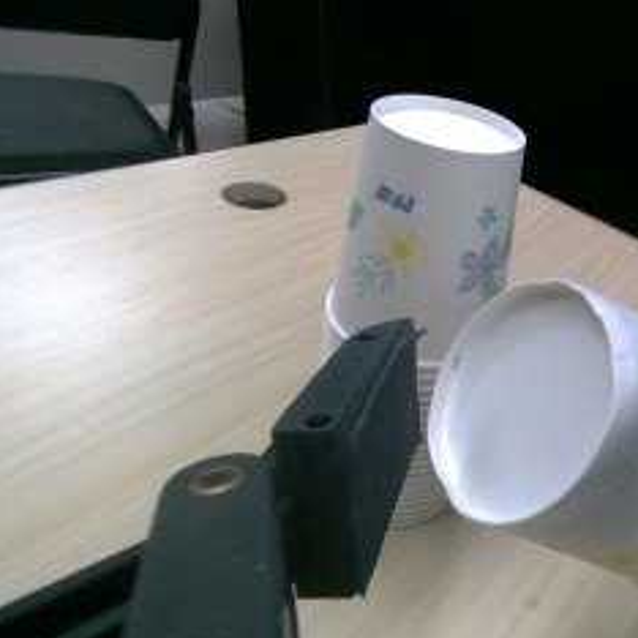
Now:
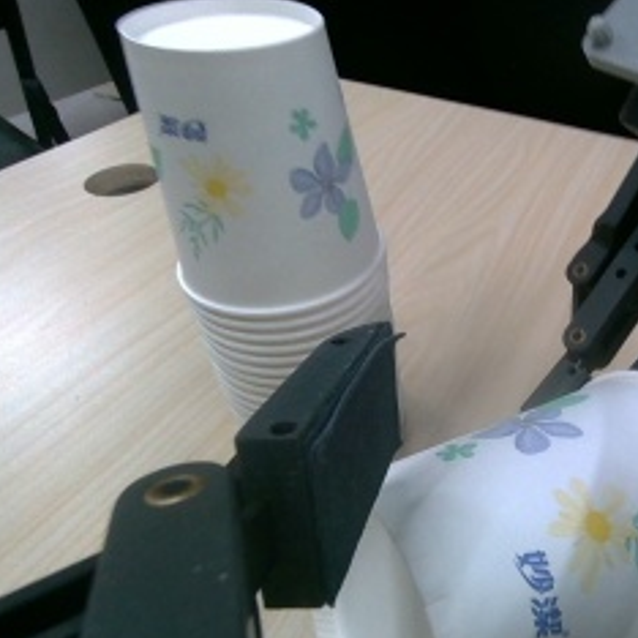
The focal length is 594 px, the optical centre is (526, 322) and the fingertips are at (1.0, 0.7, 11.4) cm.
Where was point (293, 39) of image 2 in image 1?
[503, 153]
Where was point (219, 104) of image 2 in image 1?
[430, 188]
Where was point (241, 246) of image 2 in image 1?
[400, 301]
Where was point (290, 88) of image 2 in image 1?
[488, 189]
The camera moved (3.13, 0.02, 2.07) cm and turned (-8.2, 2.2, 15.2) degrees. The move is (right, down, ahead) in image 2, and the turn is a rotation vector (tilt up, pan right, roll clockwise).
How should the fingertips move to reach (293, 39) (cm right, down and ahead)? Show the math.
In image 1: (503, 153)
Lens distortion: small
Without the rotation = (503, 153) rotated by (8.2, -2.2, -15.2) degrees = (421, 73)
Parallax in x = 421 − 293 = 128 px
Pixels from centre = 421 − 526 = -105 px
Depth = (focal length × move right − pixels from centre × move ahead) ÷ parallax = (594 × 3.13 − (-105) × 2.07) ÷ 128 = (1859.22 − (-217.35)) ÷ 128 = 2076.57 ÷ 128 = 16.2 cm
Right of the camera = (x − centre x) × depth ÷ focal length = (293 − 526) × 16.2 ÷ 594 = -6.4 cm
Down from the camera = (y − centre y) × depth ÷ focal length = (39 − 322) × 16.2 ÷ 594 = -7.7 cm
From the fingertips = (right, down, depth) − fingertips = (-6.4, -7.7, 16.2) − (1.0, 0.7, 11.4) = (-7.4, -8.4, 4.8) cm
Between the fingers? no
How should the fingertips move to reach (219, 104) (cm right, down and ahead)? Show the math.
In image 1: (430, 188)
Lens distortion: small
Without the rotation = (430, 188) rotated by (8.2, -2.2, -15.2) degrees = (357, 130)
Parallax in x = 357 − 219 = 138 px
Pixels from centre = 357 − 526 = -169 px
Depth = (focal length × move right − pixels from centre × move ahead) ÷ parallax = (594 × 3.13 − (-169) × 2.07) ÷ 138 = (1859.22 − (-349.83)) ÷ 138 = 2209.05 ÷ 138 = 16.0 cm
Right of the camera = (x − centre x) × depth ÷ focal length = (219 − 526) × 16.0 ÷ 594 = -8.3 cm
Down from the camera = (y − centre y) × depth ÷ focal length = (104 − 322) × 16.0 ÷ 594 = -5.9 cm
From the fingertips = (right, down, depth) − fingertips = (-8.3, -5.9, 16.0) − (1.0, 0.7, 11.4) = (-9.3, -6.6, 4.6) cm
Between the fingers? no
